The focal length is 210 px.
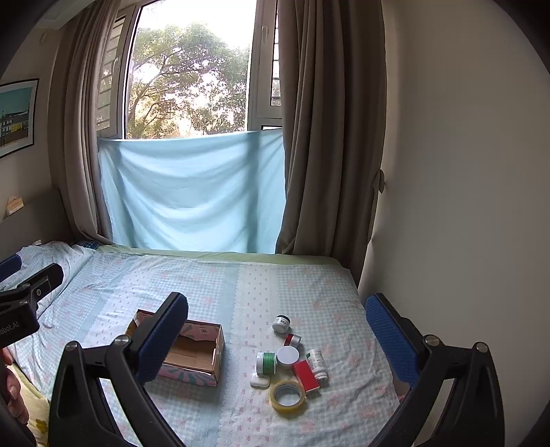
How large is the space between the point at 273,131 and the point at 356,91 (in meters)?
0.49

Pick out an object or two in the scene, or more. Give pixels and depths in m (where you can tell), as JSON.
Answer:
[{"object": "small white jar", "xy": [281, 323], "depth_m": 0.674}, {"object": "small white case", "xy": [260, 381], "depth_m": 0.509}, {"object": "white-lidded jar", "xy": [287, 357], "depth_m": 0.563}, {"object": "white bottle", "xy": [316, 362], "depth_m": 0.538}, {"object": "green-banded jar", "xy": [266, 362], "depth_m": 0.524}, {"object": "wall", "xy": [463, 206]}]

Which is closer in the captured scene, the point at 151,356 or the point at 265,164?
the point at 151,356

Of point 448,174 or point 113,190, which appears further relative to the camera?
point 113,190

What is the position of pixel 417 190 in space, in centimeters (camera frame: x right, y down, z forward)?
(55.5, -17.4, 67.3)

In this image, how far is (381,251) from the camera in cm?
95.2

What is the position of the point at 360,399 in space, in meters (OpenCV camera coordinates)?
(0.247, 0.479, 0.440)

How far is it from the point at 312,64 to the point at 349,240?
0.92 metres

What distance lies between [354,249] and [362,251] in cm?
4.6

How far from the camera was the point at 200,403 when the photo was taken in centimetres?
42.7

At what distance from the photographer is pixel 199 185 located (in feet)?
3.78

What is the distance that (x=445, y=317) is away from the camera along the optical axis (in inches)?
18.95

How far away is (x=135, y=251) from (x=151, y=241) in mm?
274

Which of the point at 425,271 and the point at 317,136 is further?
the point at 317,136

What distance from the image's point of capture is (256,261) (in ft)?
3.46

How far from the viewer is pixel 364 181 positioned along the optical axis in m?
0.94

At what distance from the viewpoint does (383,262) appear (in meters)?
0.93

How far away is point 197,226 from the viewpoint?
1254mm
